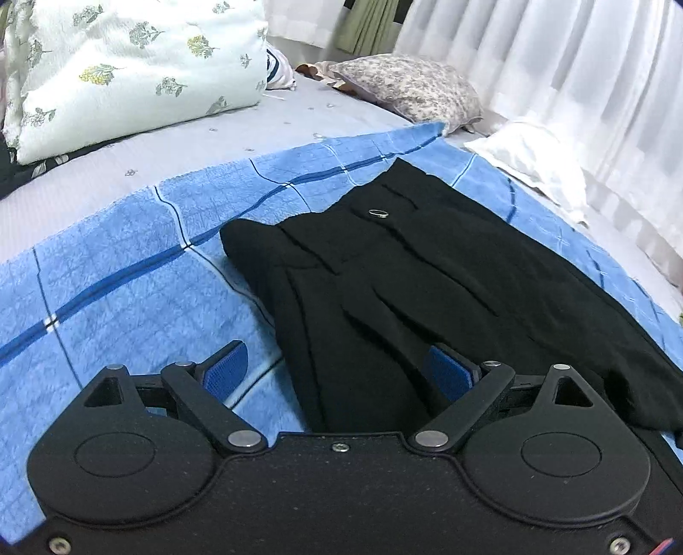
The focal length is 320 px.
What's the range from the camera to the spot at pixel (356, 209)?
28.2 centimetres.

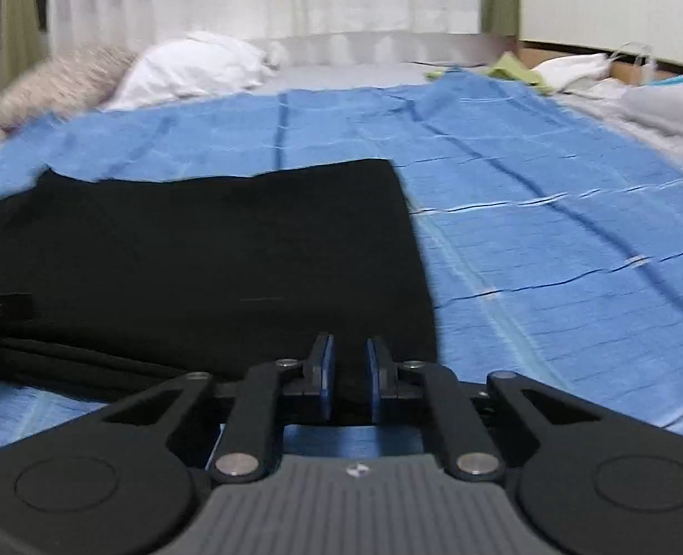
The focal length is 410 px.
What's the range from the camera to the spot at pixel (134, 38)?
140.2 centimetres.

